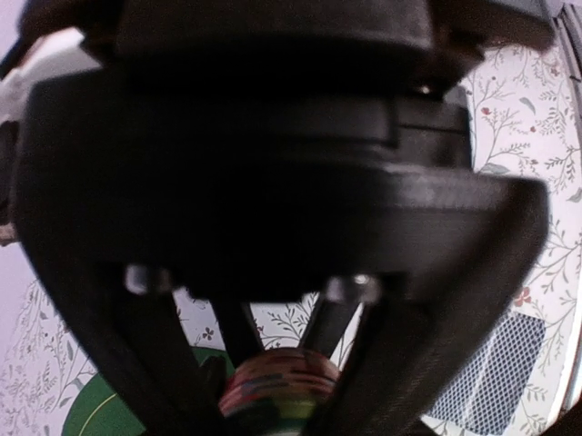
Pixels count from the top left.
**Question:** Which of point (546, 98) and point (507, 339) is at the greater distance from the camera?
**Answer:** Point (546, 98) is further away.

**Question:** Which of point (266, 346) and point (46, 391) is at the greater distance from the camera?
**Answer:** Point (46, 391) is further away.

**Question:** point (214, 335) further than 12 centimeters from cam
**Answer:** Yes.

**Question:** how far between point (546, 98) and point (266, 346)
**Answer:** About 40.6 centimeters.

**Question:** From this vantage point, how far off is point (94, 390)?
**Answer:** 28.1 centimeters from the camera.

